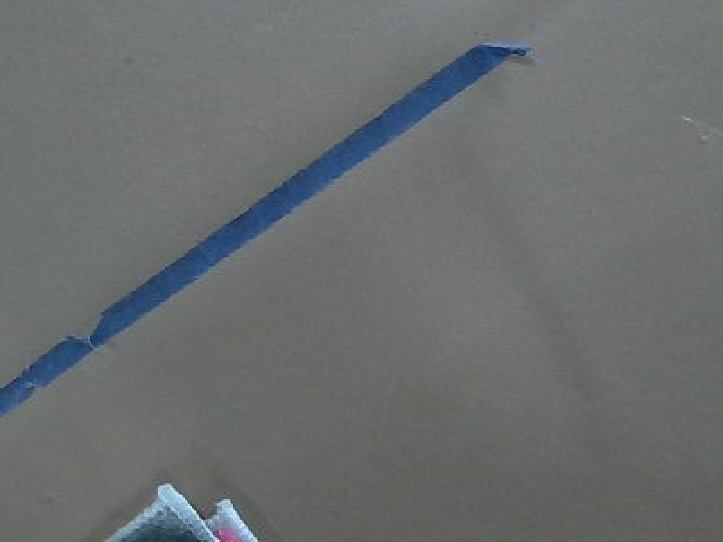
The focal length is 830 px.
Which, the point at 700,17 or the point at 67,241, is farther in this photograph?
the point at 67,241

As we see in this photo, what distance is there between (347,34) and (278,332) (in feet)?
0.36

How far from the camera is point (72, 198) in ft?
1.01

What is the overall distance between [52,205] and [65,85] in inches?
1.79

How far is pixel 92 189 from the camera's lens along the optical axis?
306 mm

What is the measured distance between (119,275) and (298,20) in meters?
0.12

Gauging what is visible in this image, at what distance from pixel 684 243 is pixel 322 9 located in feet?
0.48

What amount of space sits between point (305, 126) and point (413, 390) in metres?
0.10

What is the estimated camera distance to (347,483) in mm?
304

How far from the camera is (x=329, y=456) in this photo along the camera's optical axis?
0.997ft

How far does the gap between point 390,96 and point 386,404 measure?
0.360 feet

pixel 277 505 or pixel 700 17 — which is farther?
pixel 277 505

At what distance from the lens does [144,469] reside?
31.3 centimetres

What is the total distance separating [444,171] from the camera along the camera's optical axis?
0.952 feet

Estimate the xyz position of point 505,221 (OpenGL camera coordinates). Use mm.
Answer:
(49, 17, -289)

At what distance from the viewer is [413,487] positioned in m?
0.30

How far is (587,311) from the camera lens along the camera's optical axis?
0.29m

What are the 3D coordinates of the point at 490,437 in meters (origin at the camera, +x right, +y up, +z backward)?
(0.045, -0.058, -0.296)

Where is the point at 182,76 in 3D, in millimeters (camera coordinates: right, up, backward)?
(-66, 71, -298)

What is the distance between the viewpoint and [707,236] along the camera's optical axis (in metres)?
0.28
